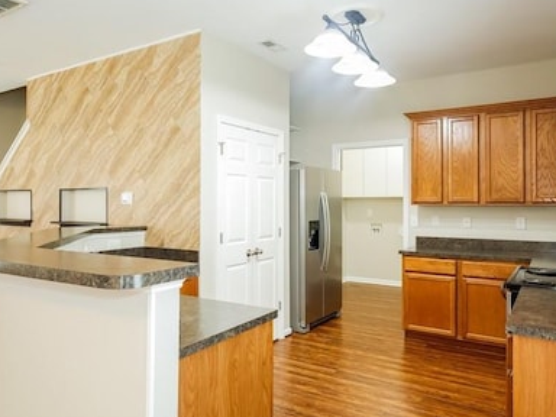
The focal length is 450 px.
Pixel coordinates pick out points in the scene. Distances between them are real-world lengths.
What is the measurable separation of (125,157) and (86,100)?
33.0 inches

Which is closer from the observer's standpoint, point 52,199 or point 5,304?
point 5,304

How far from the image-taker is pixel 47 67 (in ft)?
14.8

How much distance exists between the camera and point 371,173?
7.18 m

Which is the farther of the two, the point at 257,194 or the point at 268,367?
the point at 257,194

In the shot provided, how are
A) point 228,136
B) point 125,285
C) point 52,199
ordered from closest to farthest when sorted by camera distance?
1. point 125,285
2. point 228,136
3. point 52,199

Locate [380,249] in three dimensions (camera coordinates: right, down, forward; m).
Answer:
(1.61, 0.65, 7.22)

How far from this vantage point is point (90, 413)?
1351mm

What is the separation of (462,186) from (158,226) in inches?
116

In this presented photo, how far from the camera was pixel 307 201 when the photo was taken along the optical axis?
15.6 feet

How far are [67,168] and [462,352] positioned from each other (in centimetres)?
413

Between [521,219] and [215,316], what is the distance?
12.7 feet

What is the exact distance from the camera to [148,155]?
3910 mm

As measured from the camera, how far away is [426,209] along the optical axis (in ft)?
16.4

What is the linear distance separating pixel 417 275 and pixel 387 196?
275 cm

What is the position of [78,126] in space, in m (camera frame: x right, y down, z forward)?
(-1.97, -0.81, 4.43)

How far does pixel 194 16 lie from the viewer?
331 centimetres

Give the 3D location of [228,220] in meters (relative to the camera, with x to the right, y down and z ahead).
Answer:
(-0.43, 0.10, 3.88)

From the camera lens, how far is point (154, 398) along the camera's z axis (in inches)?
48.4

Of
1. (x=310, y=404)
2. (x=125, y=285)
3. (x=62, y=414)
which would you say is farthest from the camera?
(x=310, y=404)

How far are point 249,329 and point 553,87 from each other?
422cm

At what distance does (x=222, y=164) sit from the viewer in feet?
12.5

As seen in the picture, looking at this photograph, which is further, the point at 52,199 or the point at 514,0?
the point at 52,199
